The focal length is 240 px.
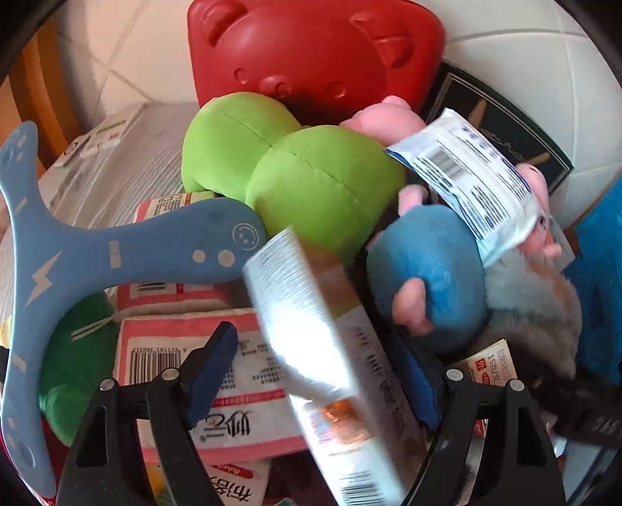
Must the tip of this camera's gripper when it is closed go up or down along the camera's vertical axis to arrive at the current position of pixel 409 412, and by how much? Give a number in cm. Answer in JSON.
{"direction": "down", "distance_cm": 2.6}

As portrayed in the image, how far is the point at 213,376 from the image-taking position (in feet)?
0.263

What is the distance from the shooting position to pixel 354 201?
133mm

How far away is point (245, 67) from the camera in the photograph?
0.551ft

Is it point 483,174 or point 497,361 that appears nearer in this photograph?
point 497,361

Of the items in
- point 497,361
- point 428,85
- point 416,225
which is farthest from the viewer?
point 428,85

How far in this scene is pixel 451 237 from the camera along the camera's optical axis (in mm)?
113

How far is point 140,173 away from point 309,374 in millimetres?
321

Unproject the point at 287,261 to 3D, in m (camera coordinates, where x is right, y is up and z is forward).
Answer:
(-0.009, 0.001, 0.096)

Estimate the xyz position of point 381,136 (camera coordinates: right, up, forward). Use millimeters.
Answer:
(54, 98, 160)

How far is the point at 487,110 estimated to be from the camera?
19.3cm

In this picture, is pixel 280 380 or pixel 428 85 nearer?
pixel 280 380

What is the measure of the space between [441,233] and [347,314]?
0.070 m

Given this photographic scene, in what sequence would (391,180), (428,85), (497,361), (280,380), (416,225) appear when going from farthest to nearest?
(428,85)
(391,180)
(416,225)
(280,380)
(497,361)

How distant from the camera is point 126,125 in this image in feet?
0.944

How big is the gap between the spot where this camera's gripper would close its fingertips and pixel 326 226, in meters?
0.057

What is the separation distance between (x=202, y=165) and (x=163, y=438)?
0.169 meters

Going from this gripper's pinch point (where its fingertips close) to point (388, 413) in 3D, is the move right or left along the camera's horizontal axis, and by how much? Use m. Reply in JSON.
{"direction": "right", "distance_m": 0.030}

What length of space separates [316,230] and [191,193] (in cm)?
11.5

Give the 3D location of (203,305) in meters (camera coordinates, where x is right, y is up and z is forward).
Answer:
(-0.058, -0.023, 0.121)

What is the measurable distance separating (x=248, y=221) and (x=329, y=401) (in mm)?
106

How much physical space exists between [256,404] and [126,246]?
9.6 centimetres

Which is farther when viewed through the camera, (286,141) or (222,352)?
(286,141)

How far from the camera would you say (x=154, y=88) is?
295mm

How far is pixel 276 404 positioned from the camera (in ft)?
0.297

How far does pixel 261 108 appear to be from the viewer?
15.5 cm

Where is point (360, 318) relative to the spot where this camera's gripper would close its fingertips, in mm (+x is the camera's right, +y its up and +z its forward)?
(22, 12, -31)
